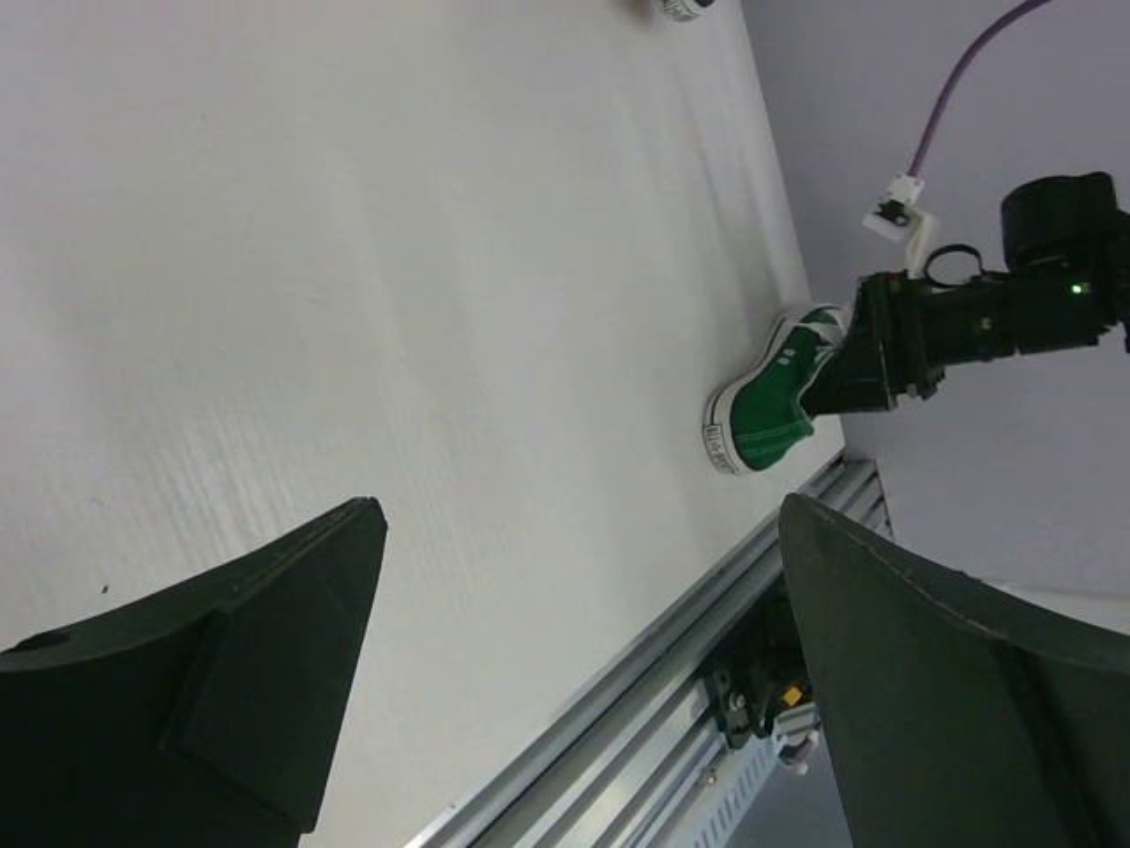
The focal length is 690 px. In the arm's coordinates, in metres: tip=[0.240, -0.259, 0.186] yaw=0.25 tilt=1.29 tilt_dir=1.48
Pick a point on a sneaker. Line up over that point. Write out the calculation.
Sneaker: at (754, 419)
Going straight down, the gripper lands at: (247, 553)
Error right in the picture ~ 0.337 m
Error up in the picture ~ 0.114 m
Picture right, in the arm's axes = (cos(yaw), sin(yaw)) = (cos(0.25), sin(0.25)) = (0.969, 0.247)
Picture up, in the arm's axes = (-sin(yaw), cos(yaw)) = (-0.247, 0.969)
Move = error right * picture right + error up * picture up = 0.337 * (0.969, 0.247) + 0.114 * (-0.247, 0.969) = (0.298, 0.194) m
Target = tip + move = (0.240, -0.259) + (0.298, 0.194) = (0.538, -0.065) m
Distance to move = sqrt(0.298**2 + 0.194**2) = 0.356 m
Lined up before moving (within 0.02 m)? 0.356 >= 0.02, so no
